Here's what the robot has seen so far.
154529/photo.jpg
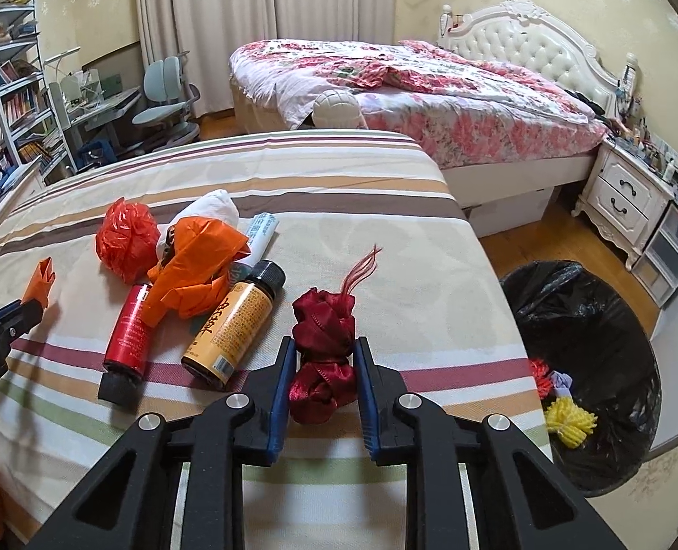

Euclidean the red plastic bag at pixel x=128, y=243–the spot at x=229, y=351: 4.2 inches
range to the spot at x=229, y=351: 4.8 inches
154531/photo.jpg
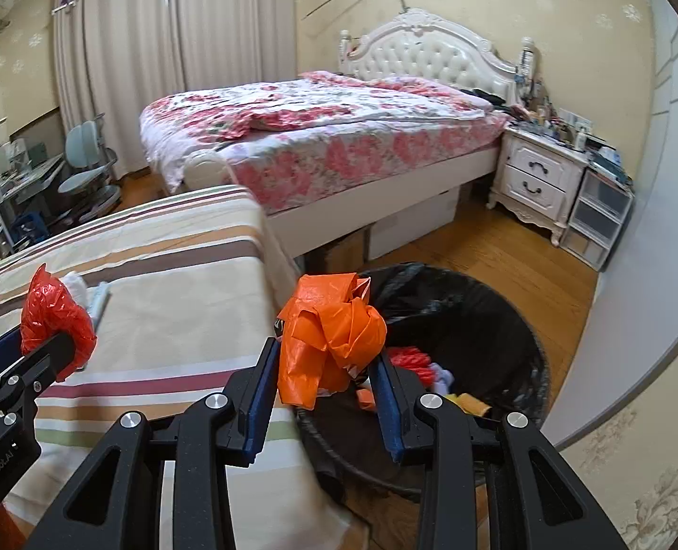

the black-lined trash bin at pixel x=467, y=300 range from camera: 13.6 inches
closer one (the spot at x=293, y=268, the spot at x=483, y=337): The spot at x=483, y=337
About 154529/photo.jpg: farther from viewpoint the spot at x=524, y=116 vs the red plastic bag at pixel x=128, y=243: The spot at x=524, y=116
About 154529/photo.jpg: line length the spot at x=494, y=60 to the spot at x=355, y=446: 106.5 inches
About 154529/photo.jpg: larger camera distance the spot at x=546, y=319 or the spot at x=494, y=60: The spot at x=494, y=60
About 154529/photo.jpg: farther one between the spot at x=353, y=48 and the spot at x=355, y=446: The spot at x=353, y=48
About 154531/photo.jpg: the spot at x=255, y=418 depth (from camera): 2.8 inches
